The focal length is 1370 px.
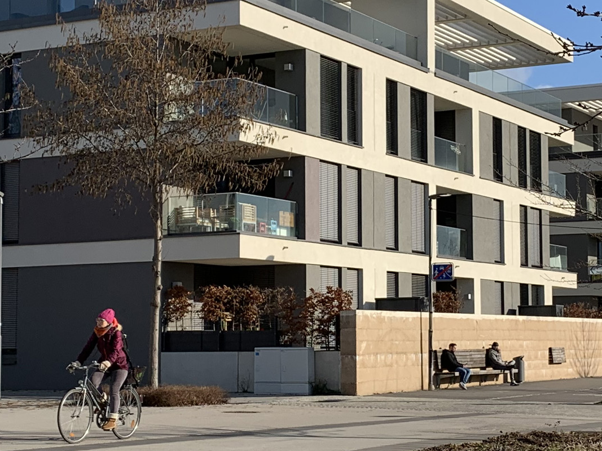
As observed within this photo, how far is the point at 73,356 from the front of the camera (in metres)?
33.3

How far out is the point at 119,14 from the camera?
90.0 feet

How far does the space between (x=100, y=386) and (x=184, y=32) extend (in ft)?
41.3

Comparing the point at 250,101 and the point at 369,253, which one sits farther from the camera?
the point at 369,253

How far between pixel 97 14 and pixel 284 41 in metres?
4.46

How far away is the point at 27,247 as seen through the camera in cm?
3460

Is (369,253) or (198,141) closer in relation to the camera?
(198,141)

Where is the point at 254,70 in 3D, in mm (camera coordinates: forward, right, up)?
(33766, -1132, 3826)

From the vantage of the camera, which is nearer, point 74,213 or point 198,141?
point 198,141

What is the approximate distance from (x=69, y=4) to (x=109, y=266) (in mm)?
6571

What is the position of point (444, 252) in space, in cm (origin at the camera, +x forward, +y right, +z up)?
(3941, 415, -78)

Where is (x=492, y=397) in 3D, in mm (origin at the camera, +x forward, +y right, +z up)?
(28923, 4085, -3663)

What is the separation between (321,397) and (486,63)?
917 inches

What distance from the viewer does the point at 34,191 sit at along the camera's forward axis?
3224cm

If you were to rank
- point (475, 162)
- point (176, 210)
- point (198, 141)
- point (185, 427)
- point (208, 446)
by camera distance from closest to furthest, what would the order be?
1. point (208, 446)
2. point (185, 427)
3. point (198, 141)
4. point (176, 210)
5. point (475, 162)

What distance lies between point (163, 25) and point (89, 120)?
2.39m

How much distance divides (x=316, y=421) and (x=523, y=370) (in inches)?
674

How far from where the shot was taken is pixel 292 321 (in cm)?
3097

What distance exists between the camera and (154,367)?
26.8 metres

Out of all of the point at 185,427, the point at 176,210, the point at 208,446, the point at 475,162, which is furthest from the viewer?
the point at 475,162

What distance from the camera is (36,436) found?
17467 mm

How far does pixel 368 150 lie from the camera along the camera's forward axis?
118 feet

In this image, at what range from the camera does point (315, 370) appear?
30.3 m
